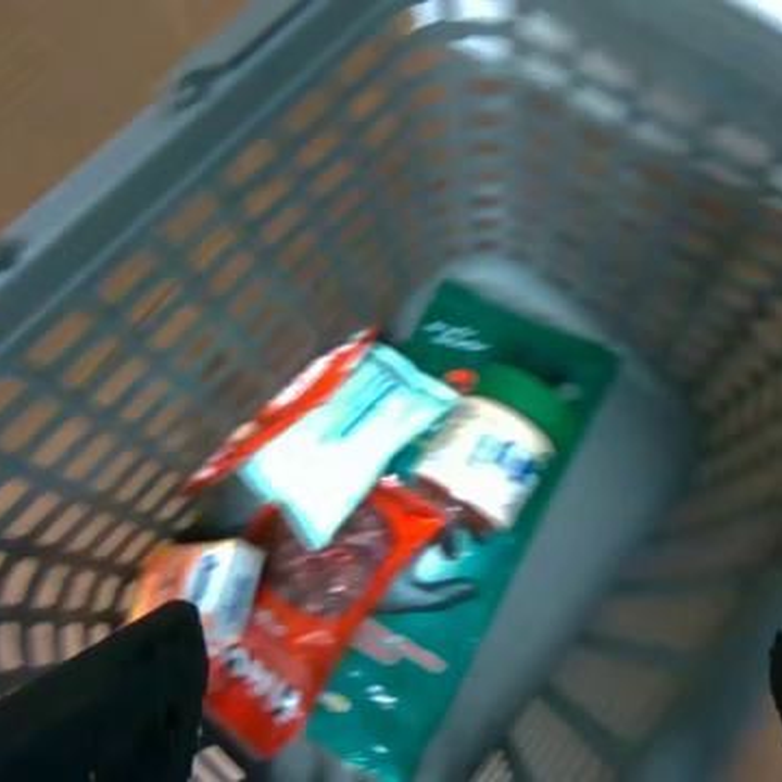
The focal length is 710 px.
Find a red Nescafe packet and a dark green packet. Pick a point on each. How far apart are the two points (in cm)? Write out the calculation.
Red Nescafe packet: pixel (322, 585), depth ≈ 41.4 cm
Dark green packet: pixel (396, 683), depth ≈ 41.7 cm
Difference in the image plane ≈ 7.3 cm
Depth difference = 41.7 - 41.4 = 0.3 cm
Total distance = √(difference in the image plane² + depth difference²) = √(7.3² + 0.3²) = 7.3 cm
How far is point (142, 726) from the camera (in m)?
0.08
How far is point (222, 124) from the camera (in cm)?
29.1
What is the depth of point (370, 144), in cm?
37.1
